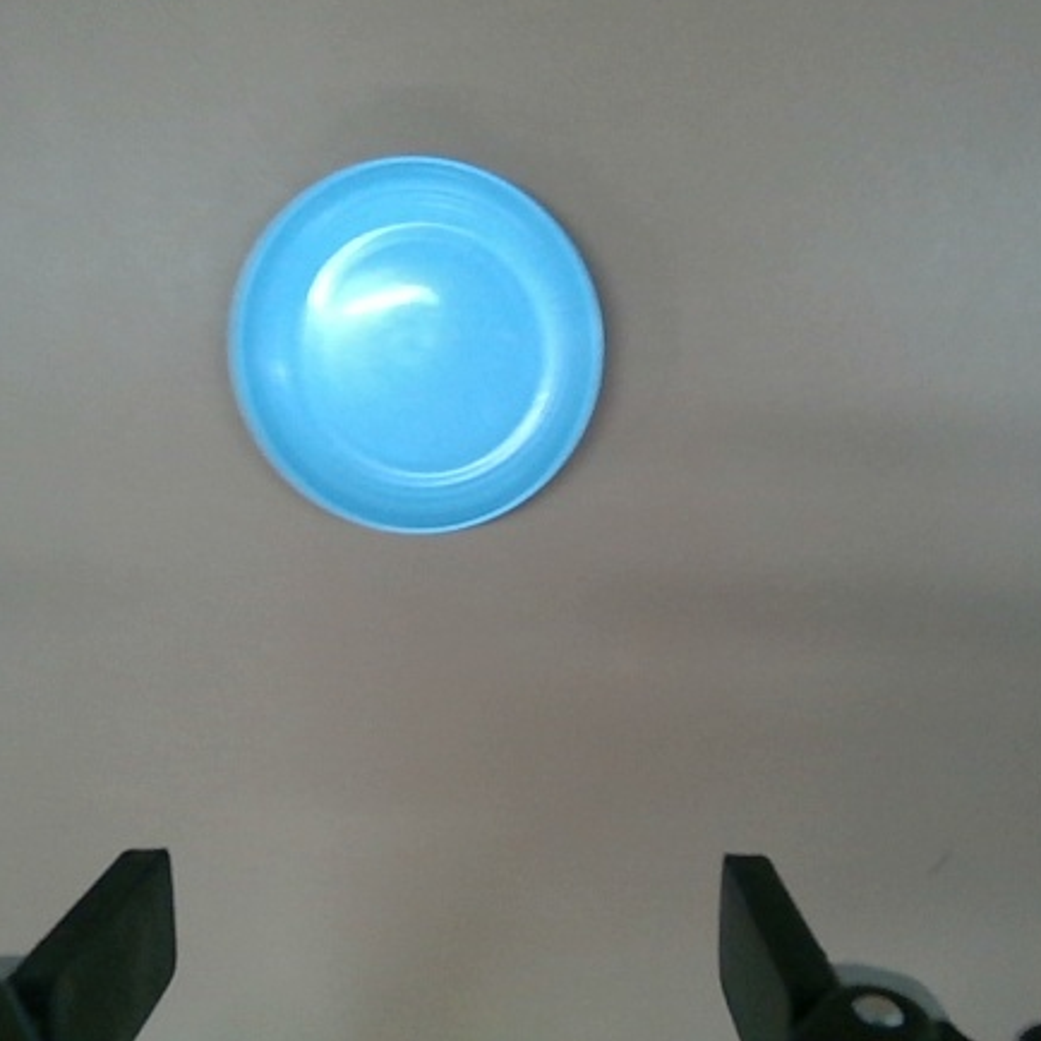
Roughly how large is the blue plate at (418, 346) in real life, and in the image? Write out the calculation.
Physical size ≈ 20.5 cm
Opposite edges: (226, 345), (605, 345)
Size in pixels = 605 − 226 = 379 px
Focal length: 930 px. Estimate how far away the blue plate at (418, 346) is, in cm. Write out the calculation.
Depth = focal length × physical size ÷ size in pixels = 930 × 20.5 ÷ 379 = 50.3 cm
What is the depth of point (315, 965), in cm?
62.4
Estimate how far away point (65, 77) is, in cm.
49.7
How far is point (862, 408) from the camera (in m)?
0.527
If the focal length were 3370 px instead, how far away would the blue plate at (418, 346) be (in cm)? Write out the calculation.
Depth = focal length × physical size ÷ size in pixels = 3370 × 20.5 ÷ 379 = 182.3 cm
